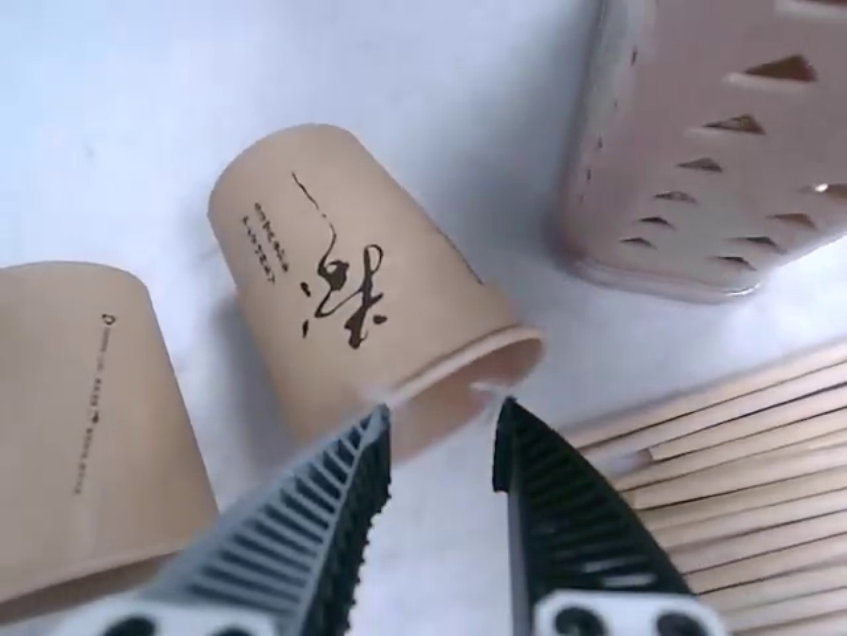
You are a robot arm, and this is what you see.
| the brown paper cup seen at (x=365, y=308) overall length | 96 mm |
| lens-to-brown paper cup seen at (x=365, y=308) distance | 134 mm |
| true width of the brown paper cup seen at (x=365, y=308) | 56 mm |
